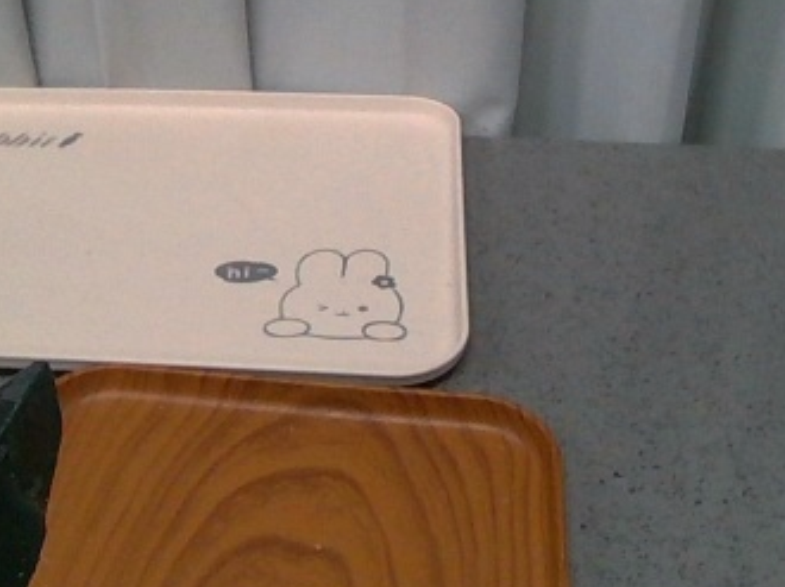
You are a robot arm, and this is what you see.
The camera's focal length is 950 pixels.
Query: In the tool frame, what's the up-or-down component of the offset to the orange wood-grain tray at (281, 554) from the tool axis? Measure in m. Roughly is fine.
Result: 0.22m down.
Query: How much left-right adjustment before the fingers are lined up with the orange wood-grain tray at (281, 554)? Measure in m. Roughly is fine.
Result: 0.03m to the left.
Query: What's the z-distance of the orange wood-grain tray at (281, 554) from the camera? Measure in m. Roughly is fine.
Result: 0.35m.
